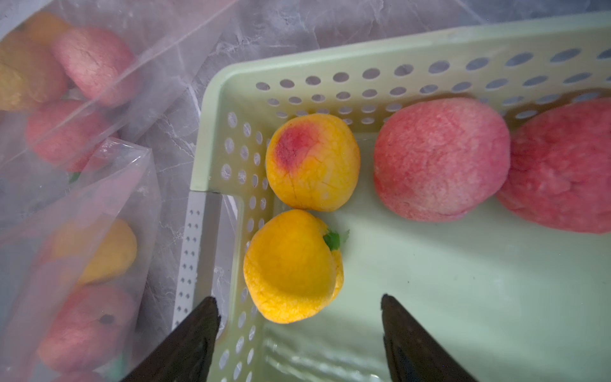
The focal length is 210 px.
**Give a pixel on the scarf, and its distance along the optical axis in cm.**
Can't see any scarf.

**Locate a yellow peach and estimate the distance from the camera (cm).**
<292, 268>, 11.7 cm

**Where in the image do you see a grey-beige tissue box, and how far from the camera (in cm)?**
Grey-beige tissue box not visible.

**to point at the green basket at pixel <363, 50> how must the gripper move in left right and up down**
Right: 2.9 cm and up: 9.6 cm.

